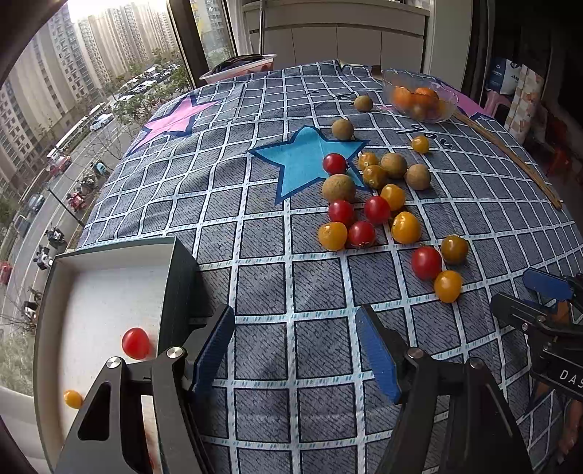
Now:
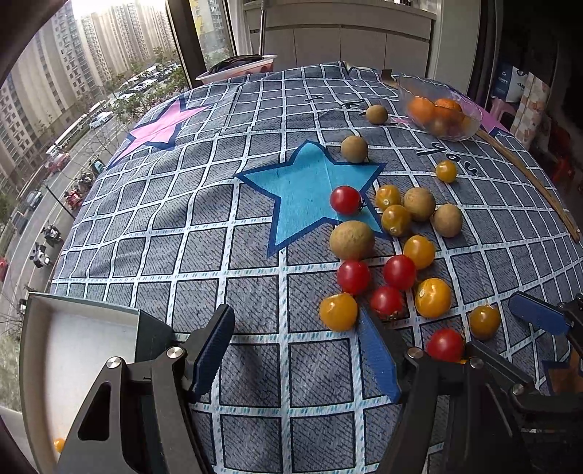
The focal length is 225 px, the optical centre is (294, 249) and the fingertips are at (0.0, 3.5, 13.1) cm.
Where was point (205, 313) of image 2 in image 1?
[225, 246]
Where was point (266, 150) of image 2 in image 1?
[272, 133]
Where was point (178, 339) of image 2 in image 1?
[202, 270]
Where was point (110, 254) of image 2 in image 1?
[139, 216]
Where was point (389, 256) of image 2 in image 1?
[368, 200]
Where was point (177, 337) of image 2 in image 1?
[201, 267]
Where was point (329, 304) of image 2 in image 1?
[324, 228]
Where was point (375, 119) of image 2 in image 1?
[361, 107]
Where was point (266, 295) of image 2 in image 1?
[274, 229]
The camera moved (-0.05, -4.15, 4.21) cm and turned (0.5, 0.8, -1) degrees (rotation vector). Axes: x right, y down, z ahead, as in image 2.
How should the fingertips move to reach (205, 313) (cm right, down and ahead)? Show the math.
Match in image 1: (225, 246)
Lens distortion: too large to triangulate
Estimated depth ≈ 12.8 cm
Right of the camera ≈ -5.5 cm
Down from the camera ≈ 4.0 cm
From the fingertips = (right, down, depth) − fingertips = (-5.5, 4.0, 12.8) − (0.0, 3.5, 13.1) = (-5.5, 0.5, -0.3) cm
Between the fingers? no
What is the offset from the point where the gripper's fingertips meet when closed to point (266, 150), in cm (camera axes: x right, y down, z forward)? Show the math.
Match in image 1: (272, 133)
Lens distortion: too large to triangulate
Estimated depth ≈ 21.1 cm
Right of the camera ≈ -2.7 cm
Down from the camera ≈ -10.0 cm
From the fingertips = (right, down, depth) − fingertips = (-2.7, -10.0, 21.1) − (0.0, 3.5, 13.1) = (-2.7, -13.5, 8.0) cm
Between the fingers? no
